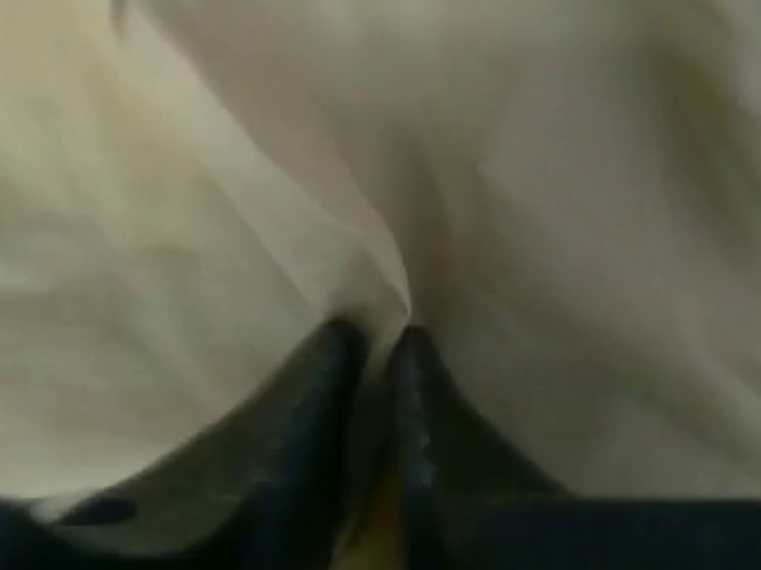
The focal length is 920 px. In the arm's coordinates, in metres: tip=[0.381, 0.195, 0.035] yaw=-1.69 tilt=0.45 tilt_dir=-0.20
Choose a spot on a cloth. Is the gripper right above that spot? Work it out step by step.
Cloth: at (112, 29)
Spot straight below the gripper: (370, 346)
Gap right in the picture: about -0.036 m
Gap up in the picture: about 0.052 m
Picture right, in the arm's axes = (cos(yaw), sin(yaw)) = (cos(-1.69), sin(-1.69)) = (-0.119, -0.993)
Picture up, in the arm's axes = (-sin(yaw), cos(yaw)) = (0.993, -0.119)
Move = gap right * picture right + gap up * picture up = -0.036 * (-0.119, -0.993) + 0.052 * (0.993, -0.119) = (0.056, 0.030) m
New position = tip + move = (0.381, 0.195) + (0.056, 0.030) = (0.437, 0.225) m
Length of the move = sqrt(0.056^2 + 0.030^2) = 0.064 m
Lined up (within 0.02 m)? 0.064 >= 0.02, so no
